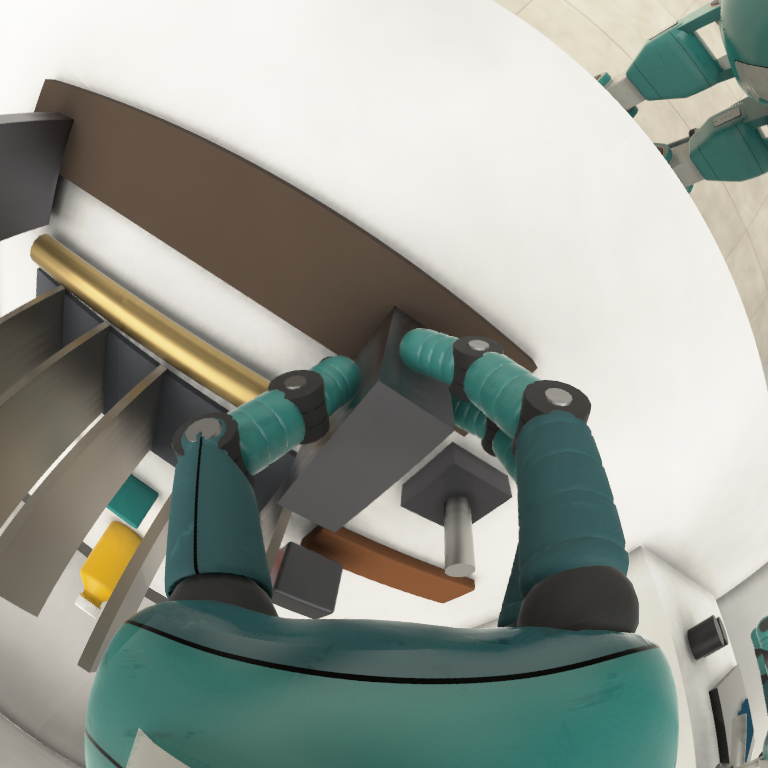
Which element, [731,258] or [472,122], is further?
[731,258]

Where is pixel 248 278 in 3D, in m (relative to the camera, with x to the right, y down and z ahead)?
(-0.069, -0.054, 0.158)

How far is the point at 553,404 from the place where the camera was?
0.071 meters

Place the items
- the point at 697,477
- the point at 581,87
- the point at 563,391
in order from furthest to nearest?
the point at 697,477 > the point at 581,87 > the point at 563,391

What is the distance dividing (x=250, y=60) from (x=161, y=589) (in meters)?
0.834

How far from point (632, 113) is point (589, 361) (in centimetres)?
62.1

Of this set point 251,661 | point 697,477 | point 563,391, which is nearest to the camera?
point 251,661

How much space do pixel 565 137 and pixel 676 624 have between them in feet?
1.447

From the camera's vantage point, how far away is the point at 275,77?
0.110 meters

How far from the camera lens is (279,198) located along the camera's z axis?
0.445 feet

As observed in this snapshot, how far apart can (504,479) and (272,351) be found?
6.81 inches

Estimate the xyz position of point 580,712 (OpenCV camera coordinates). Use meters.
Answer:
(0.019, 0.031, 0.017)

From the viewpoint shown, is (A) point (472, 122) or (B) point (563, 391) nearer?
(B) point (563, 391)

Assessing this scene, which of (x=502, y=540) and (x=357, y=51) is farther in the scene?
(x=502, y=540)

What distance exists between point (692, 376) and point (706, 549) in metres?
0.371

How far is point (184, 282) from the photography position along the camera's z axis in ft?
0.562

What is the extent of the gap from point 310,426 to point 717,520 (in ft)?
1.606

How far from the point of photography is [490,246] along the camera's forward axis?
14.8cm

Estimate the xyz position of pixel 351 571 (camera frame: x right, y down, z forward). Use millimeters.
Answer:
(-32, 182, 293)

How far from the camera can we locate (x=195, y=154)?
0.123 m

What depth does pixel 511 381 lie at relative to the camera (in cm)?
8.3

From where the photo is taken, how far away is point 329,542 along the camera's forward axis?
10.52 inches

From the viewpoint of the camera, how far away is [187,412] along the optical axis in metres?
0.218
